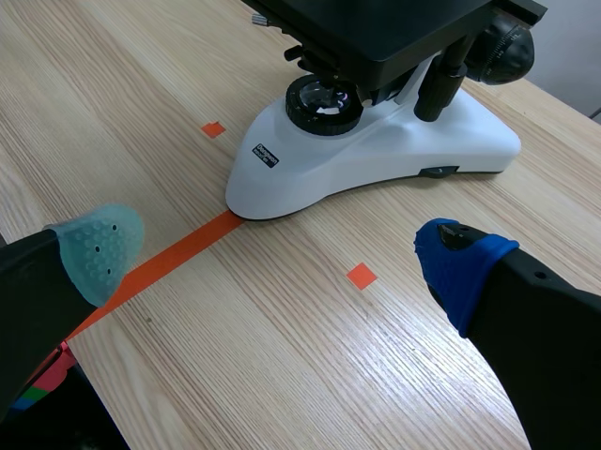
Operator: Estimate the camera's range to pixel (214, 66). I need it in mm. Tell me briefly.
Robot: From the lens, pixel (214, 66) is about 434 mm away.
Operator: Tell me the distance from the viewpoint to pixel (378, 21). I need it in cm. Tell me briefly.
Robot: In camera coordinates, pixel (378, 21) has a depth of 18.4 cm.
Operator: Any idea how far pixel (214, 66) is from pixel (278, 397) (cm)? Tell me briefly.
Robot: The real-world distance between pixel (214, 66) and pixel (278, 397) is approximately 36.8 cm.
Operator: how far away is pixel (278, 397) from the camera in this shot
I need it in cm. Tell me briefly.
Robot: The camera is separated from pixel (278, 397) by 25.6 cm.
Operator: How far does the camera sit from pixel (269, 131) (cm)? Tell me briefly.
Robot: From the viewpoint of this photo, pixel (269, 131) is 30.4 cm away.
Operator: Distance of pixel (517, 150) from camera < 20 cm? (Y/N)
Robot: N.
